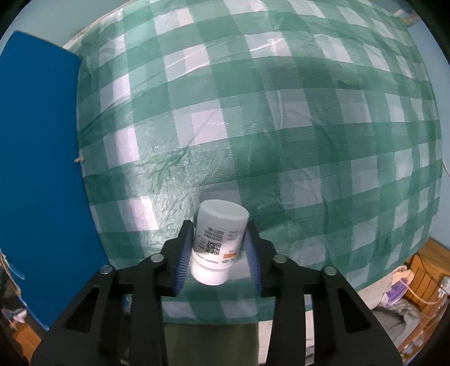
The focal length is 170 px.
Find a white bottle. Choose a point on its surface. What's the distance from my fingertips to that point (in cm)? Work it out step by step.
Where the fingertips would meet: at (219, 230), depth ≈ 12.9 cm
White bottle: at (221, 220), depth ≈ 9.8 cm
Forward = object depth − fingertip depth = 9.8 − 12.9 = -3.1 cm
Right of the fingertips ≈ 0.1 cm
Down from the fingertips ≈ -1.5 cm
Total distance = √(forward² + right² + down²) = √((-3.1)² + 0.1² + (-1.5)²) = 3.4 cm
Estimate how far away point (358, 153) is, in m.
0.109
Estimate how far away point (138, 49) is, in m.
0.111
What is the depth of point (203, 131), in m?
0.119
